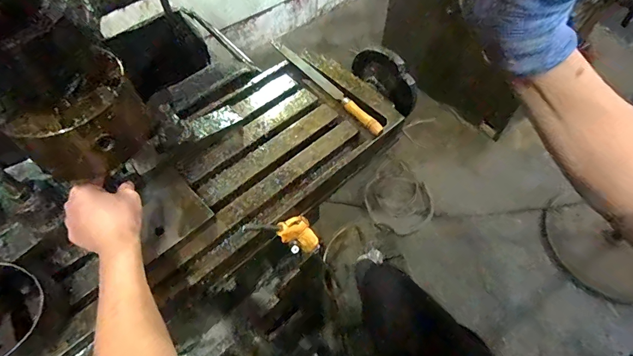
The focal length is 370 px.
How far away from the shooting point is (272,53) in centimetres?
221.6

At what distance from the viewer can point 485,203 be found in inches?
60.56

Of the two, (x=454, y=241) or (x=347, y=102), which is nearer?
(x=347, y=102)

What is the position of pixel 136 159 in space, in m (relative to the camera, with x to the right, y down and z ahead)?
(-0.236, -0.025, 0.489)

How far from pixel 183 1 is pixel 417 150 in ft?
3.954

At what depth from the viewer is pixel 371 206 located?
151.3 centimetres

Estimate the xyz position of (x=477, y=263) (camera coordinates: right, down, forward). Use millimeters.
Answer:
(628, 332, 1456)

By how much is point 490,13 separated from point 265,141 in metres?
0.400

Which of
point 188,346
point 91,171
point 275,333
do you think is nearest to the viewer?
point 91,171

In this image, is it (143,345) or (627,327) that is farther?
(627,327)

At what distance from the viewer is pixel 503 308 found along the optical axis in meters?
1.359

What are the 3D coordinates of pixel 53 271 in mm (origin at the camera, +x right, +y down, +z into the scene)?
(-326, 116, 464)

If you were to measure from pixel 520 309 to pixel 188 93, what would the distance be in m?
1.348

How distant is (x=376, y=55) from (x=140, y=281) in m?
0.563

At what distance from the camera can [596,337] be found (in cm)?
126.1

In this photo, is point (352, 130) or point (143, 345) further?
point (352, 130)

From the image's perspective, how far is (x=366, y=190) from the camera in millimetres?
1524

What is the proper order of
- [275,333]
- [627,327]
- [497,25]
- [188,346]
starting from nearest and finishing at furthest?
[497,25]
[188,346]
[275,333]
[627,327]

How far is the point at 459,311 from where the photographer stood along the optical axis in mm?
1359

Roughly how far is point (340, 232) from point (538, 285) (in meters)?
0.782

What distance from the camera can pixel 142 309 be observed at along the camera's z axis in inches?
13.17

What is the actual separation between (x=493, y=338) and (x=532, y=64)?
4.348 ft

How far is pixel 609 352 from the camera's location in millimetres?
1229
